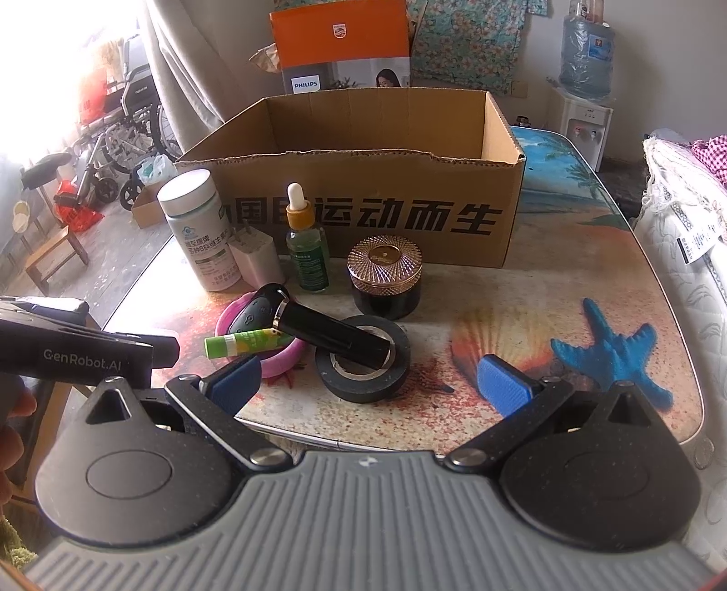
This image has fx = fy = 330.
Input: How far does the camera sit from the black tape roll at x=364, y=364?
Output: 232 mm.
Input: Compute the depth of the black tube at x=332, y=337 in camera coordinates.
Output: 232 mm.
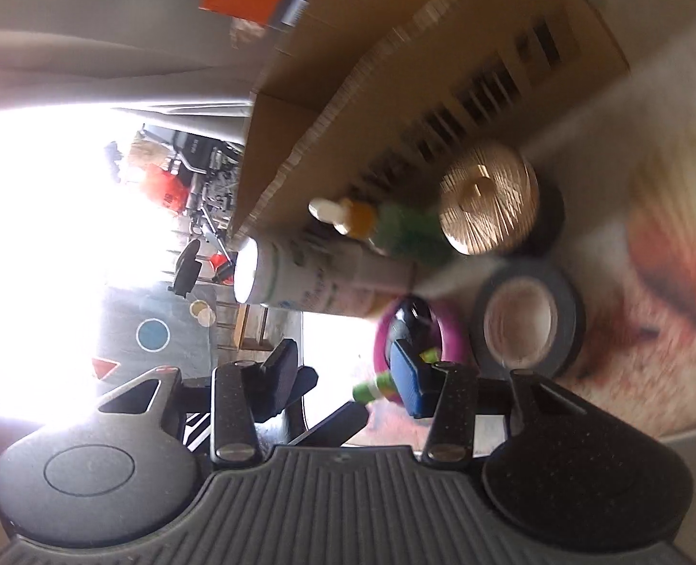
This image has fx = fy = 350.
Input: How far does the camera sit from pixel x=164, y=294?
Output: 2210 mm.
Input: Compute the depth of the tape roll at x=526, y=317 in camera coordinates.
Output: 175 mm.
